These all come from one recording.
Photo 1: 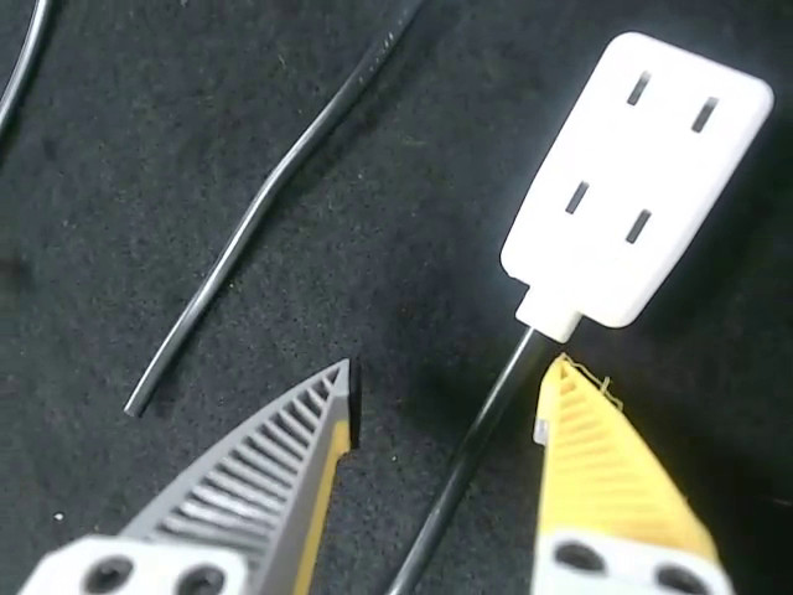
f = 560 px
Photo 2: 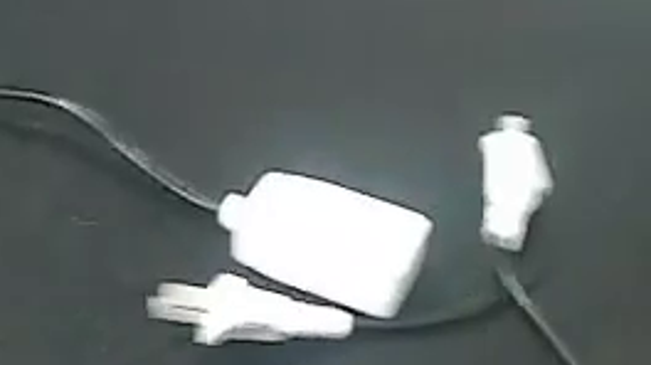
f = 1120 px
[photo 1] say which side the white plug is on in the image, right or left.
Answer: Right.
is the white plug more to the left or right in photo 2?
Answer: Right.
